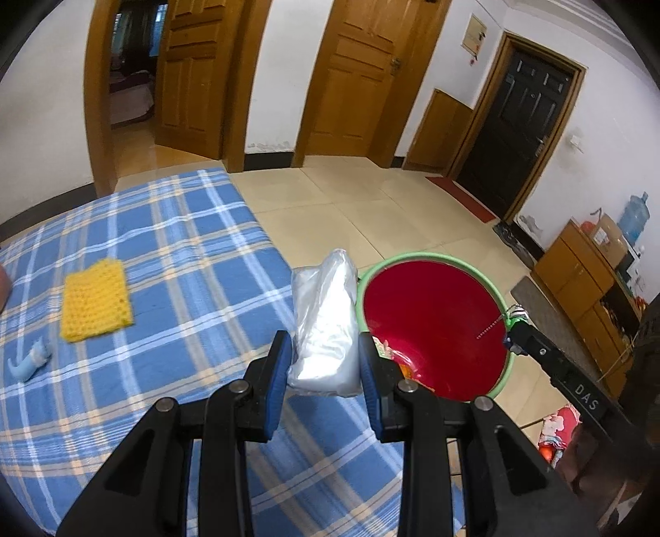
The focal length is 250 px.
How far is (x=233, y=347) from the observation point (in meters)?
0.191

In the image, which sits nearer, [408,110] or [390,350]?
[390,350]

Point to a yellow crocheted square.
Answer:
(96, 301)

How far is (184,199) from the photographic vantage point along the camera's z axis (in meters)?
0.299

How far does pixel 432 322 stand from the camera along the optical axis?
1.450ft

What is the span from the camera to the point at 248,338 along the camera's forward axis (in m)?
0.201

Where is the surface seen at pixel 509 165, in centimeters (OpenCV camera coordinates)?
(188.8, -111.2, 195.4)

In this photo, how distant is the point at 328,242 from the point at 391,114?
1481mm

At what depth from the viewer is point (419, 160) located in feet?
7.433

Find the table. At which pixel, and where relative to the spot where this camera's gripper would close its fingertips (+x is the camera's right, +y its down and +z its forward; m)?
[164,247], offset (-0.179, -0.063, 0.108)

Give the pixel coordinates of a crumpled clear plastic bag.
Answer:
[325, 326]

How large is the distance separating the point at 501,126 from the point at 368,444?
3.012 m

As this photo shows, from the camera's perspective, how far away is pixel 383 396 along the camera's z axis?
0.242 feet

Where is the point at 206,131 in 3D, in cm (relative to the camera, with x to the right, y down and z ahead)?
(-84.6, -99.0, 142.7)

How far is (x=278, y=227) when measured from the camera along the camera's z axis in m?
1.196

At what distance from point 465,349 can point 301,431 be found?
339mm

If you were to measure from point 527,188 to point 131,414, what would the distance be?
281.1cm

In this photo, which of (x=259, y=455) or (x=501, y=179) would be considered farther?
(x=501, y=179)

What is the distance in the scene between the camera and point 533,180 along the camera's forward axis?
169.4cm

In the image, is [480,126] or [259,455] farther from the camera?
[480,126]
